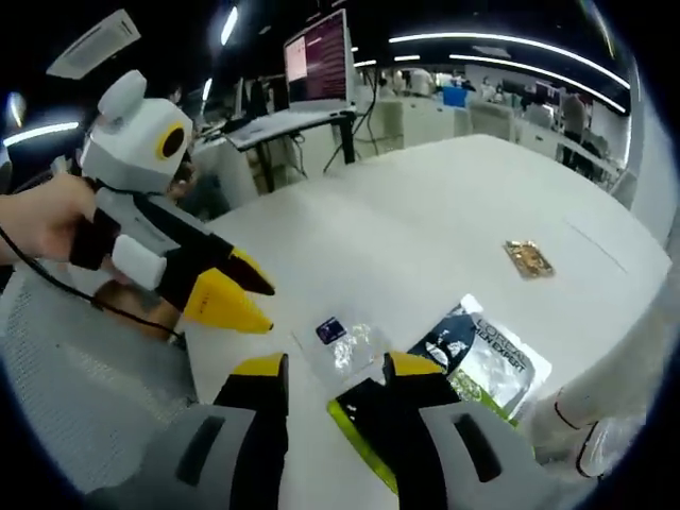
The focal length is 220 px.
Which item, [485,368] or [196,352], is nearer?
[485,368]

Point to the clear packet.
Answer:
(345, 340)

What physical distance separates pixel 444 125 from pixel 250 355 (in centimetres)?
257.1

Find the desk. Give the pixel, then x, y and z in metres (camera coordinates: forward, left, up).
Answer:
[446,213], at (0.302, -0.163, 0.063)

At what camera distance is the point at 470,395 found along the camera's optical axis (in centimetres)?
12.0

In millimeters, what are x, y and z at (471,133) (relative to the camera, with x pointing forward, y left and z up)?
(1445, -1135, 1033)

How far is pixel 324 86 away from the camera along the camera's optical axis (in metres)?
0.419

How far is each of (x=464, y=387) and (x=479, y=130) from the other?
6.528ft

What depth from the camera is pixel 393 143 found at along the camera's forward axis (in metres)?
2.880

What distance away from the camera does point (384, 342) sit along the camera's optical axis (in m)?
0.173

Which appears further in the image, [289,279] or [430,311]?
[289,279]

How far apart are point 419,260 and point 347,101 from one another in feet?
1.195

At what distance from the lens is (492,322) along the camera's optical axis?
164mm

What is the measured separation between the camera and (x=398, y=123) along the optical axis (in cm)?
267.6

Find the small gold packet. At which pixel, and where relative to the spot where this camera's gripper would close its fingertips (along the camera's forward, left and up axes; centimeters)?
(528, 258), offset (7.9, -22.9, 5.2)

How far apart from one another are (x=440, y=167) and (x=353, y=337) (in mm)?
433

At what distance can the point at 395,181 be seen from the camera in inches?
15.79

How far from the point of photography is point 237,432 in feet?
0.143

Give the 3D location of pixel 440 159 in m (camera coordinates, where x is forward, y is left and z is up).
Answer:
(0.484, -0.259, 0.239)

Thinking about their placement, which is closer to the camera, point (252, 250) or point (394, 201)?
point (252, 250)
